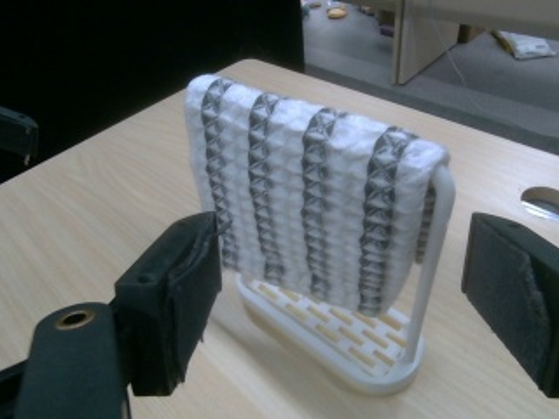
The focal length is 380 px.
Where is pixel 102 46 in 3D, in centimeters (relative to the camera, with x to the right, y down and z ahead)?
(-52.2, -48.4, 115.8)

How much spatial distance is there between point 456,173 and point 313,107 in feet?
0.98

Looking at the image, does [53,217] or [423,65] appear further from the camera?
[423,65]

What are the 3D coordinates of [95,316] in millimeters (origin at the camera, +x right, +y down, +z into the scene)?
(-31, 18, 66)

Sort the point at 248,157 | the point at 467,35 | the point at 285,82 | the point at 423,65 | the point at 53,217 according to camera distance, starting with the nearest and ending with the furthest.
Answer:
the point at 248,157
the point at 53,217
the point at 285,82
the point at 423,65
the point at 467,35

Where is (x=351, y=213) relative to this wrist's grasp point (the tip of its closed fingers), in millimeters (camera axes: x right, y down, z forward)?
(17, -4, 65)

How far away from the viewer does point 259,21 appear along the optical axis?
1.48m

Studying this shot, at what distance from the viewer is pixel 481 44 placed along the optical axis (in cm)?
196.3

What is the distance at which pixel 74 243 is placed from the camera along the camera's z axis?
0.42m

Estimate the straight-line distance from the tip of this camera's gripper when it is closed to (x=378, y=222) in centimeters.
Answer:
6.2

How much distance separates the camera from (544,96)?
1564mm

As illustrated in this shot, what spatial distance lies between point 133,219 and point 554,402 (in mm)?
413

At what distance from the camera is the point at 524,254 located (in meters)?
0.07

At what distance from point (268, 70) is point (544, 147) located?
1.22 meters

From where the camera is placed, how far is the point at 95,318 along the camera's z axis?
0.215 feet

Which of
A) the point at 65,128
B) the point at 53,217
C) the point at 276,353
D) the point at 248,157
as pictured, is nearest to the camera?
the point at 248,157

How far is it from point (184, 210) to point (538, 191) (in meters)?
0.38

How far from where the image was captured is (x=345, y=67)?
197.2cm

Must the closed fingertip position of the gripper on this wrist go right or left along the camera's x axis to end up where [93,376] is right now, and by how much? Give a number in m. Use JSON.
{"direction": "left", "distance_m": 0.042}

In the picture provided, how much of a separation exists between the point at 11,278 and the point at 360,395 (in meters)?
0.35

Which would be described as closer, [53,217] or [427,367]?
[427,367]

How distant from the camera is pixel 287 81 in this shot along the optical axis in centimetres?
61.7

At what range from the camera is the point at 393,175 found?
0.15 metres

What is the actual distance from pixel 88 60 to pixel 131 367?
1.29 meters

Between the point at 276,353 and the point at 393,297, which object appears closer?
the point at 393,297

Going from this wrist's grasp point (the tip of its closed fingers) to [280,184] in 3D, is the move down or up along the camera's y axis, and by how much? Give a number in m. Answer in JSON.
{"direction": "up", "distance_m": 0.019}

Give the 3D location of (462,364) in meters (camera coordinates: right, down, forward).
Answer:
(0.135, 0.114, 0.270)
